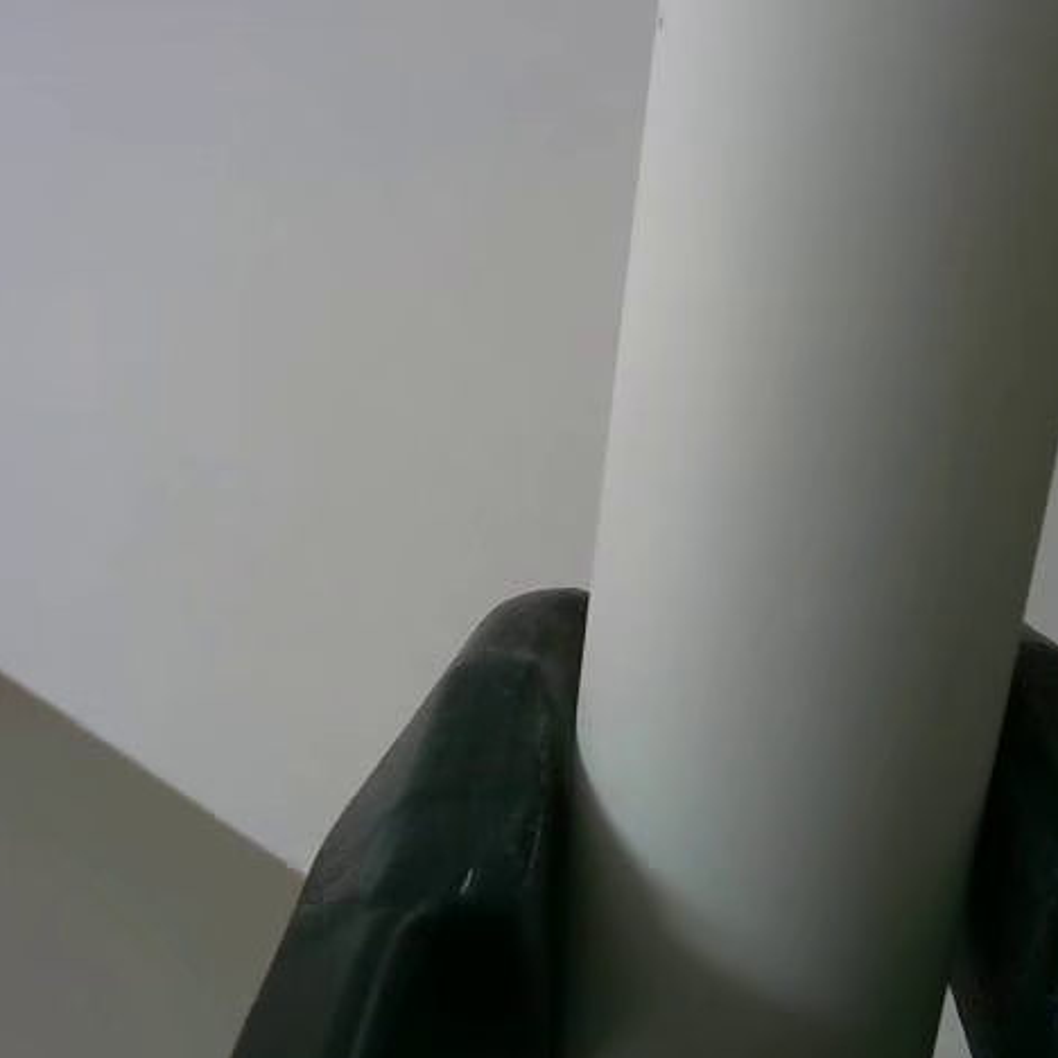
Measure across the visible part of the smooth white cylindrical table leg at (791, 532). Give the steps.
Actual span ~ 3.1 cm
Opposite edges: (602, 509), (1030, 563)
Span in pixels = sqrt((1030 - 602)**2 + (563 - 509)**2) = 431 px
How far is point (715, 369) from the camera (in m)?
0.061
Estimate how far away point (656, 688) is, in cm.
6.2
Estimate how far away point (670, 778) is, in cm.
6.2
